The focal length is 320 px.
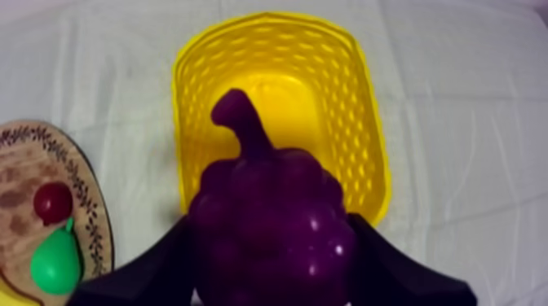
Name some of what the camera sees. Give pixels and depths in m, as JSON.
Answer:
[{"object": "yellow basket", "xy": [364, 122], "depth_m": 0.306}]

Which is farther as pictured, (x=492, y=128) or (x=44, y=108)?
(x=492, y=128)

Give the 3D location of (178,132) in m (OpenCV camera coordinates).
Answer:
(-0.084, -0.018, 0.247)

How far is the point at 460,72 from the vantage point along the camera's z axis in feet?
1.363

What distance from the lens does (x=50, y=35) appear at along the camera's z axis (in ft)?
1.147

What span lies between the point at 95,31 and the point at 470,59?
0.561 m

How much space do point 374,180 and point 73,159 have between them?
0.336 meters

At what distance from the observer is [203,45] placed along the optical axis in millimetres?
268

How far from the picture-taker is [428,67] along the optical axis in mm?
409

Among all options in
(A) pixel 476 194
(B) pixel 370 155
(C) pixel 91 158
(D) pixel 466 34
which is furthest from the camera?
(D) pixel 466 34

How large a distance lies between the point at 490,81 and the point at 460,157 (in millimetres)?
153

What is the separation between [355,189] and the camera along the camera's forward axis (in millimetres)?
312

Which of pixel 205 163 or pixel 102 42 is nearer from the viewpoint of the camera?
pixel 205 163

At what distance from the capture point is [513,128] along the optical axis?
41.5cm

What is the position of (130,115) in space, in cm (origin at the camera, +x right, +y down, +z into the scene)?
(-18.2, -4.7, 34.9)

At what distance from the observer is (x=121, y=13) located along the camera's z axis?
36.7cm

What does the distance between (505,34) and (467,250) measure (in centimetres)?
39.4

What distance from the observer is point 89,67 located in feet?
1.152
